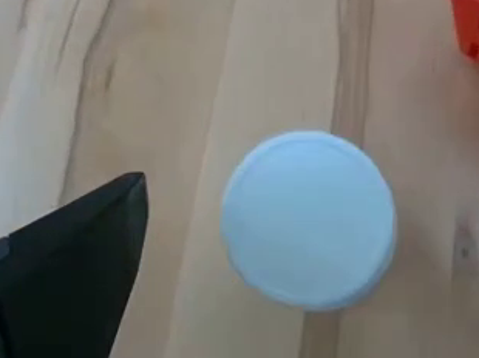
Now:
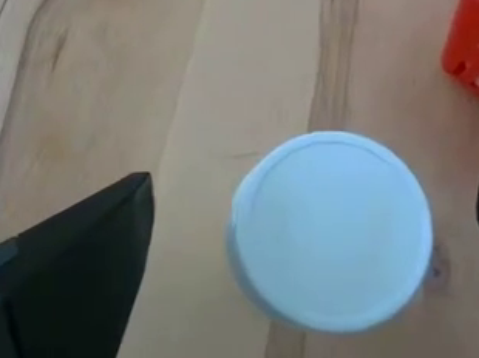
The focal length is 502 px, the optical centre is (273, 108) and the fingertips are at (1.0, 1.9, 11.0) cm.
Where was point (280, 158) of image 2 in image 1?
[256, 158]
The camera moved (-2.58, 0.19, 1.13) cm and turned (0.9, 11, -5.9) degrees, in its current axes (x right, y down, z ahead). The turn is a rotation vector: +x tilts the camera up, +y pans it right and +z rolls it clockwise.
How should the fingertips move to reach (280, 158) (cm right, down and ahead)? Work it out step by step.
In image 1: (256, 158)
Lens distortion: small
Without the rotation = (256, 158) rotated by (-0.9, -11, 5.9) degrees = (152, 160)
Shift in x = 152 - 280 = -128 px
Pixels from centre = 152 - 273 = -121 px
Depth = (focal length * move right - pixels from centre * move ahead) / shift = (502 * (-2.58) - (-121) * 1.13) / (-128) = (-1295.16 - (-136.73)) / (-128) = -1158.43 / (-128) = 9.1 cm
Right of the camera = (x - centre x) * depth / focal length = (280 - 273) * 9.1 / 502 = 0.1 cm
Down from the camera = (y - centre y) * depth / focal length = (158 - 108) * 9.1 / 502 = 0.9 cm
Offset = (right, down, depth) - fingertips = (0.1, 0.9, 9.1) - (1.0, 1.9, 11.0) = (-0.9, -1.0, -1.9) cm
Between the fingers? maybe
